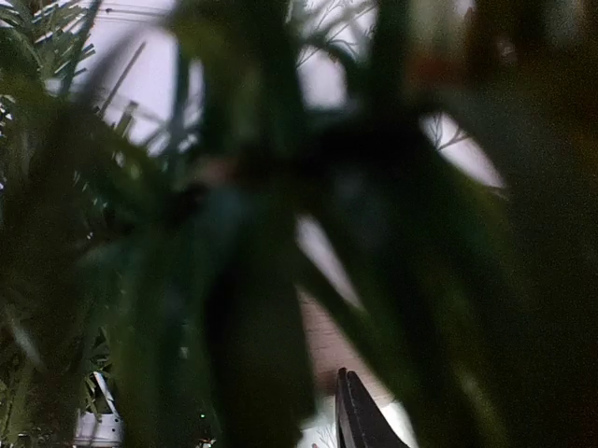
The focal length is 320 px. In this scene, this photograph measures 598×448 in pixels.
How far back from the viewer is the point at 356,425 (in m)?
0.063
